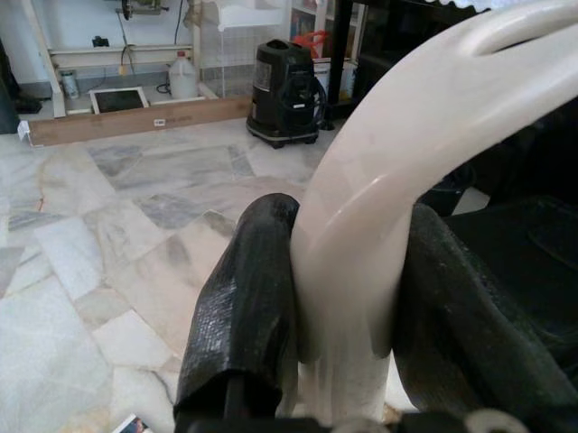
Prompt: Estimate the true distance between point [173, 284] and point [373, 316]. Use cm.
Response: About 98.0 cm.

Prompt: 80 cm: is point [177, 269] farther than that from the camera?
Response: Yes.

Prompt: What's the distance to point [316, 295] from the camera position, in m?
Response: About 0.063 m.

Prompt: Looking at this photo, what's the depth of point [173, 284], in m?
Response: About 0.973 m.

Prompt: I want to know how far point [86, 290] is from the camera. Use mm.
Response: About 939 mm.

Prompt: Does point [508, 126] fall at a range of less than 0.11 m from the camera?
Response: Yes.

